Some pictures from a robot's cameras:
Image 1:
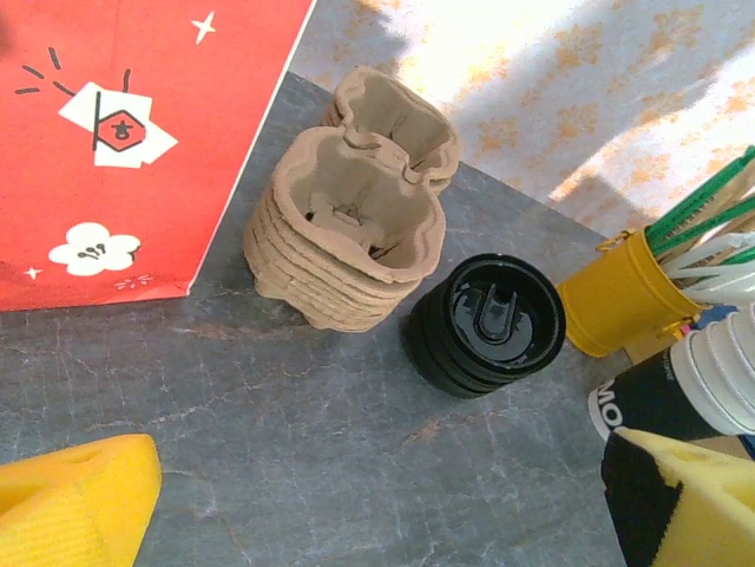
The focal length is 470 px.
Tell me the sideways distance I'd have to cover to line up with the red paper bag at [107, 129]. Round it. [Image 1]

left by 10 centimetres

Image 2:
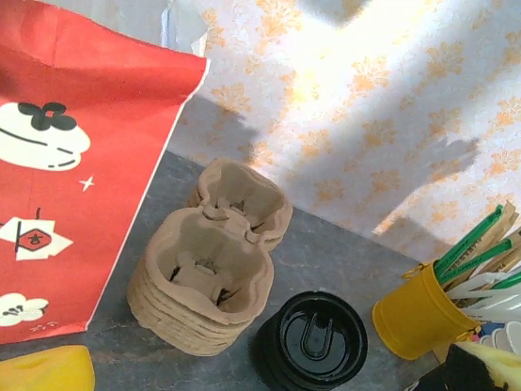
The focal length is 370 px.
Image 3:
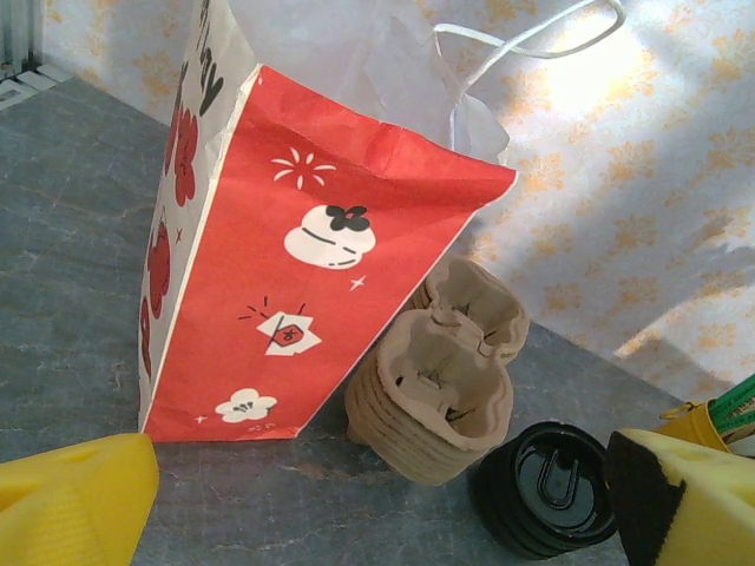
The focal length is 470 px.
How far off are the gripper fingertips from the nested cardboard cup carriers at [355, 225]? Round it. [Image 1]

about 23 centimetres

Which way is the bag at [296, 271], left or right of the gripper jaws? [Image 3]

left

